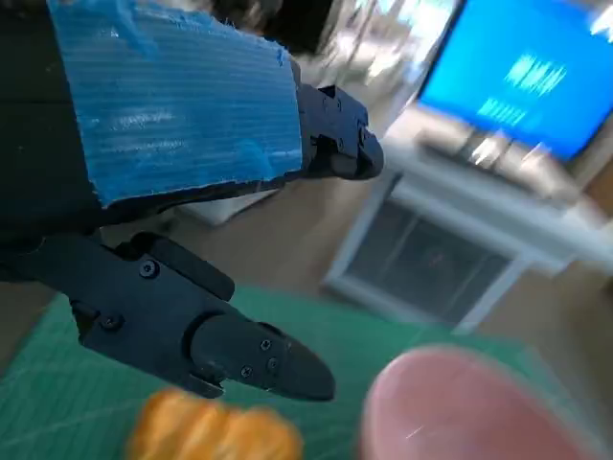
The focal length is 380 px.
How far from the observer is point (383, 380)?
271 millimetres

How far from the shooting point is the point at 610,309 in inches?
91.76

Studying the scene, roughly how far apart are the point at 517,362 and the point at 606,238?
2.332 feet

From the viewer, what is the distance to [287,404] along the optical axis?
1.057 ft

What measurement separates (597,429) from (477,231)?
3.436 feet

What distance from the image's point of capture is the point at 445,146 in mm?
1096

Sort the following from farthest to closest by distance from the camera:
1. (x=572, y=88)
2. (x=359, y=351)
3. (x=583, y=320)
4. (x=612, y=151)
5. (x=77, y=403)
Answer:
(x=612, y=151), (x=583, y=320), (x=572, y=88), (x=359, y=351), (x=77, y=403)

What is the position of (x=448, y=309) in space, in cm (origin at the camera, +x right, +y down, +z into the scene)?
(52.2, 27.8, 136.1)

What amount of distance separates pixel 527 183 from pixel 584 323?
1.558 meters

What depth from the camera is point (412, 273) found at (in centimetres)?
136.9

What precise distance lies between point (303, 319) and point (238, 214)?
50.57 inches

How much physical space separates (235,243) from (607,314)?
2282mm

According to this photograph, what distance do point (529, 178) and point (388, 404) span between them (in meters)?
1.006

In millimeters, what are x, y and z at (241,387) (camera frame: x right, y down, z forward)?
(-54, 133, 321)

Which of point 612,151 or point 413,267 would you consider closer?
point 413,267

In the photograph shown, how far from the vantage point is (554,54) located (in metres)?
0.930

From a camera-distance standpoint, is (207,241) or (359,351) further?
(207,241)

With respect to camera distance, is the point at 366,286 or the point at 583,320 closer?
the point at 366,286

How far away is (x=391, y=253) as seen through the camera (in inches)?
53.75

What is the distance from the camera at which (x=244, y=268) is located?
137.6 centimetres

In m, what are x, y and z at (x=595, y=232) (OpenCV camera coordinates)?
(0.754, 0.000, 0.966)

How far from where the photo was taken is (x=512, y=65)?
954 millimetres

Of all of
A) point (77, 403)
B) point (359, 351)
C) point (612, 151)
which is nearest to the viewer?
point (77, 403)
